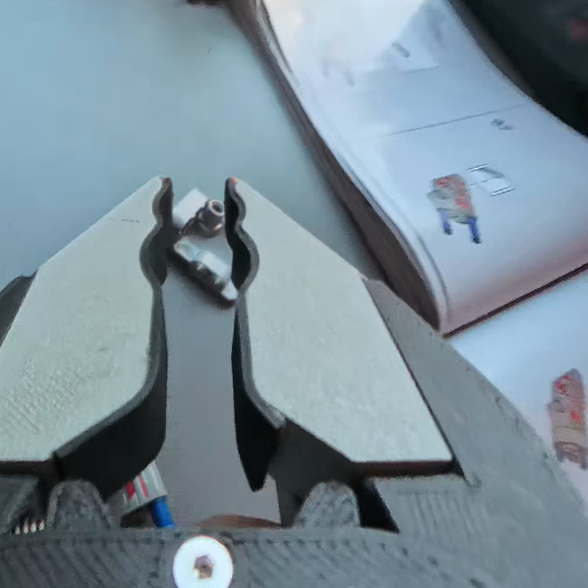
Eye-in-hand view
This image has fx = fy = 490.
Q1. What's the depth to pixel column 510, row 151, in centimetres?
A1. around 24.1 cm

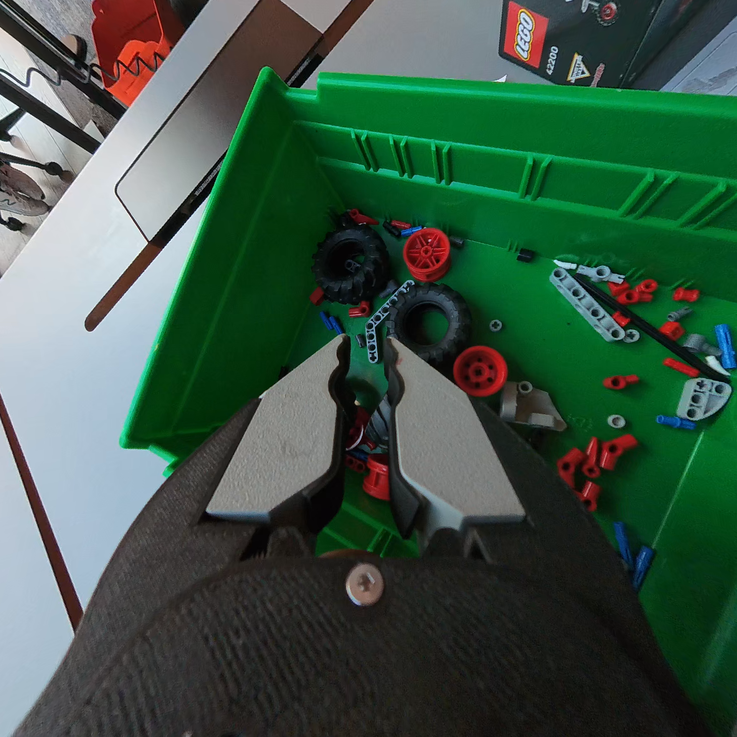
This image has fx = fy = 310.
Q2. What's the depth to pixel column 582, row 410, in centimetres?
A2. around 18.7 cm

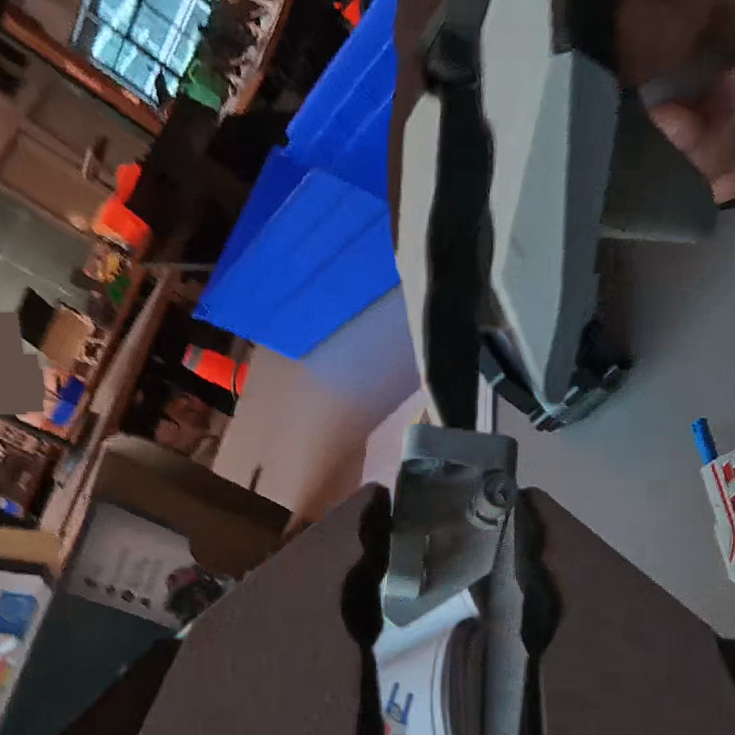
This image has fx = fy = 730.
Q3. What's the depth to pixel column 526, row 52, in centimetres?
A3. around 16.8 cm

